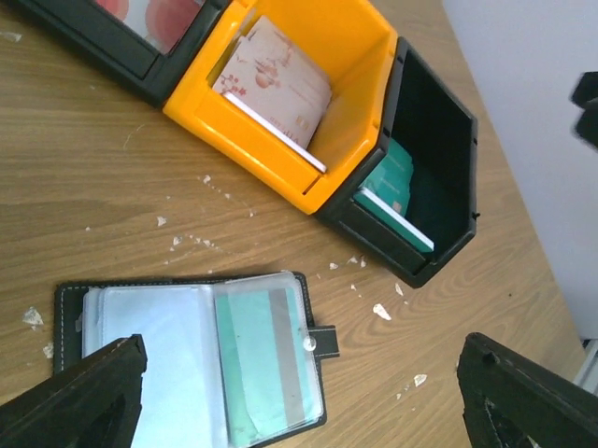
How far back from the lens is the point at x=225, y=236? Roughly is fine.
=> 10 in
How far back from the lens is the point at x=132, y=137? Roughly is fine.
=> 9 in
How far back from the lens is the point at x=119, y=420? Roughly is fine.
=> 3 in
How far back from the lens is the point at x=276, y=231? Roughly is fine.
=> 11 in
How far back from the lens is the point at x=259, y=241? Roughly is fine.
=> 10 in
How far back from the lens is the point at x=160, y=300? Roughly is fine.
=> 8 in
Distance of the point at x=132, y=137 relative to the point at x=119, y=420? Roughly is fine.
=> 7 in
